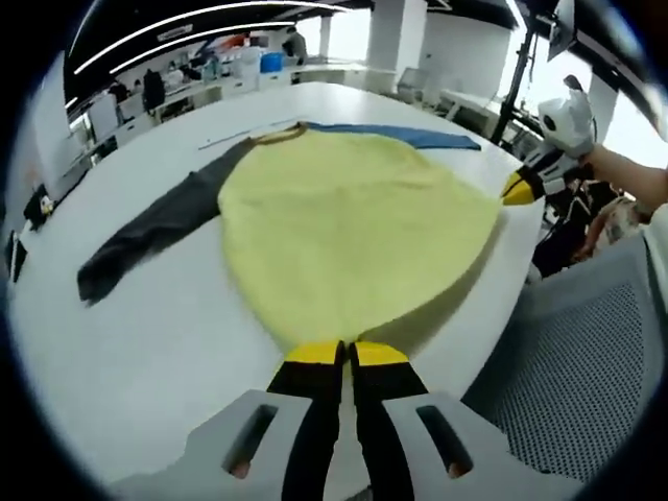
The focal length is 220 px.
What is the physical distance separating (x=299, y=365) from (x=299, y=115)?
58.6cm

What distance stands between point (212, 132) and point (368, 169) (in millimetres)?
441

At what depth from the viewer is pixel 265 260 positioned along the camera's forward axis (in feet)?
0.647

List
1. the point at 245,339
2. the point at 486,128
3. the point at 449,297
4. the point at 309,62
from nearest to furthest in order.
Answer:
the point at 245,339 → the point at 449,297 → the point at 486,128 → the point at 309,62

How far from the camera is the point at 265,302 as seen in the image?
169 millimetres

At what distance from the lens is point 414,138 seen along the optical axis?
430 millimetres

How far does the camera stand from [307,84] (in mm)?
908

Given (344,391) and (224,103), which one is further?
(224,103)

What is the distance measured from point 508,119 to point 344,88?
0.740m

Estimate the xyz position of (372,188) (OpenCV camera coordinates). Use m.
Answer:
(0.037, -0.076, 0.279)

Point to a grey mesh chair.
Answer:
(585, 355)

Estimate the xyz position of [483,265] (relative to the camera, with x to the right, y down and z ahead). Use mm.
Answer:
(157, 21, 213)

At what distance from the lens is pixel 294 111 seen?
1.756ft

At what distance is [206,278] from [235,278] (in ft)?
0.112

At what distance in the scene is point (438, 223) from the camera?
0.791 feet

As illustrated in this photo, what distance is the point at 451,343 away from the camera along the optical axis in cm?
15.8

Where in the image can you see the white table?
[125, 344]

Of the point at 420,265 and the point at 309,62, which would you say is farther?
the point at 309,62

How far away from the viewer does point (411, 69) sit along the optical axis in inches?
95.26
